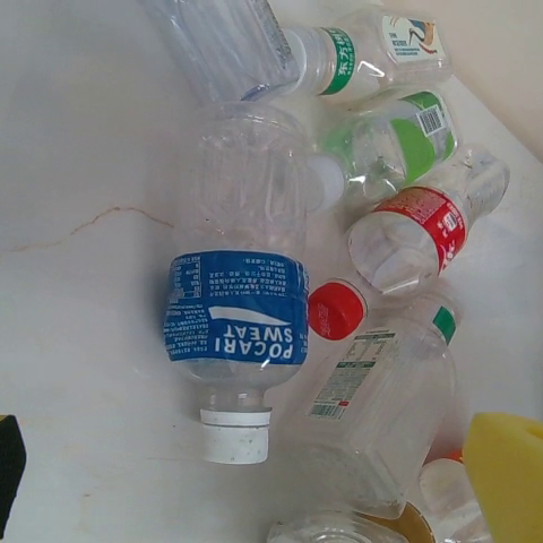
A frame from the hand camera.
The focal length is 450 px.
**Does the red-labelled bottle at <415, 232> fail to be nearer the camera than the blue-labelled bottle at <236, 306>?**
yes

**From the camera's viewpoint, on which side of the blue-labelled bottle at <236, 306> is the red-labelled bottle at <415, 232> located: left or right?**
right

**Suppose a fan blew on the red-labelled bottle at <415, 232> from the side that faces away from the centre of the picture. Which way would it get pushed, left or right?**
left

